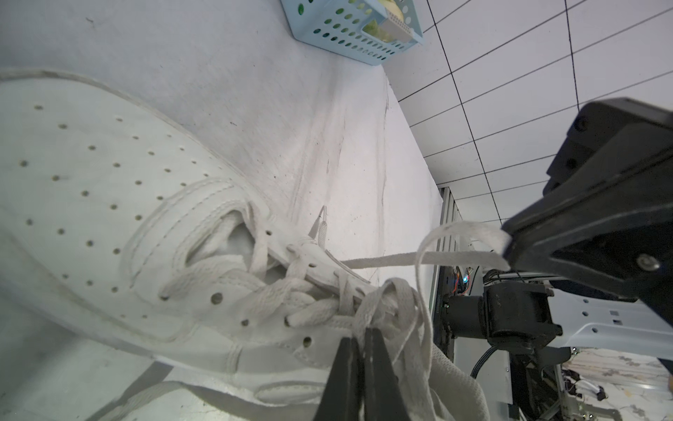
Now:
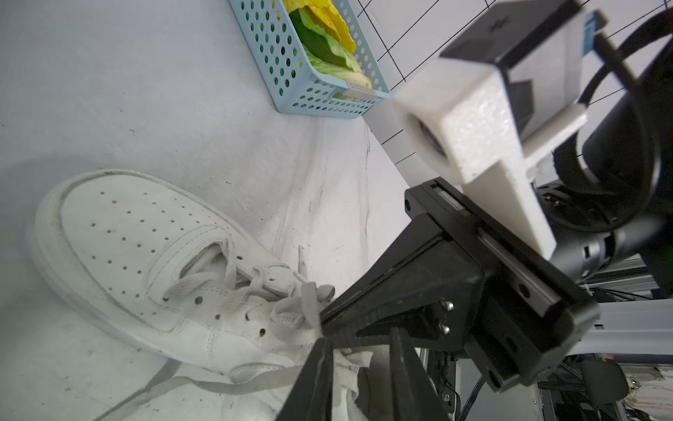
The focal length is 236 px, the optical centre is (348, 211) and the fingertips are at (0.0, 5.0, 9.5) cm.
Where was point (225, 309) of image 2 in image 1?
[258, 312]
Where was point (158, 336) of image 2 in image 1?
[151, 346]
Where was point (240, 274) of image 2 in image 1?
[272, 257]
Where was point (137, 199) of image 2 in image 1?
[106, 128]
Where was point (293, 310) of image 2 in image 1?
[347, 311]
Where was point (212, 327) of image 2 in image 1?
[237, 337]
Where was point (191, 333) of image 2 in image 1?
[204, 344]
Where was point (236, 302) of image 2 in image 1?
[275, 302]
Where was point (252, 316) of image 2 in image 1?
[295, 322]
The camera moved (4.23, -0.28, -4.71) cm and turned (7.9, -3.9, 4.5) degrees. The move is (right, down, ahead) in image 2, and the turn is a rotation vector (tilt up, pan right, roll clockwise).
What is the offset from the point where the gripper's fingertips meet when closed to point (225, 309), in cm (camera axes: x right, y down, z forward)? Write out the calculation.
In image 1: (258, 312)
Lens distortion: small
Without the rotation = (258, 312) rotated by (-7.9, 3.9, -4.5) degrees = (280, 357)
Parallax in x = 280 - 225 = 55 px
Pixels from centre = 280 - 348 = -68 px
Depth = (focal length × move right - pixels from centre × move ahead) / parallax = (236 × 4.23 - (-68) × (-4.71)) / 55 = (998.28 - 320.28) / 55 = 678 / 55 = 12.3 cm
Right of the camera ≈ -6.4 cm
Down from the camera ≈ 4.8 cm
From the fingertips = (right, down, depth) - fingertips = (-6.4, 4.8, 12.3) - (0.0, 5.0, 9.5) = (-6.4, -0.2, 2.8) cm
Would the fingertips close on that exact spot? no
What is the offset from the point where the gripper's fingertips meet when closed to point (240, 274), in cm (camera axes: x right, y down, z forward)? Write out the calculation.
In image 1: (272, 257)
Lens distortion: small
Without the rotation = (272, 257) rotated by (-7.9, 3.9, -4.5) degrees = (292, 296)
Parallax in x = 292 - 240 = 52 px
Pixels from centre = 292 - 348 = -56 px
Depth = (focal length × move right - pixels from centre × move ahead) / parallax = (236 × 4.23 - (-56) × (-4.71)) / 52 = (998.28 - 263.76) / 52 = 734.52 / 52 = 14.1 cm
Right of the camera ≈ -6.4 cm
Down from the camera ≈ 3.5 cm
From the fingertips = (right, down, depth) - fingertips = (-6.4, 3.5, 14.1) - (0.0, 5.0, 9.5) = (-6.4, -1.5, 4.6) cm
Would the fingertips close on that exact spot? no
